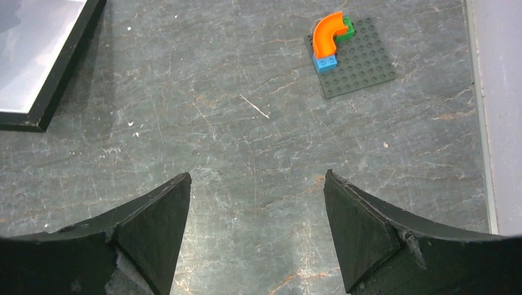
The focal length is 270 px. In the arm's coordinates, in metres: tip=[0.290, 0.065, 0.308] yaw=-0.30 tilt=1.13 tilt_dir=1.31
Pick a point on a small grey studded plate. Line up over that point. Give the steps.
Small grey studded plate: pixel (359, 67)
Spot straight below the gripper: (274, 201)
Offset right in the picture ~ 0.153 m
Offset up in the picture ~ 0.230 m
Picture right, in the arm's axes = (cos(yaw), sin(yaw)) = (cos(-0.30), sin(-0.30)) = (0.955, -0.296)
Picture up, in the arm's axes = (-sin(yaw), cos(yaw)) = (0.296, 0.955)
Move = offset right * picture right + offset up * picture up = 0.153 * (0.955, -0.296) + 0.230 * (0.296, 0.955) = (0.214, 0.174) m
Goal = tip + move = (0.290, 0.065) + (0.214, 0.174) = (0.504, 0.239) m
Length of the move = sqrt(0.214**2 + 0.174**2) = 0.276 m
Already lined up (within 0.02 m)? 0.276 >= 0.02, so no
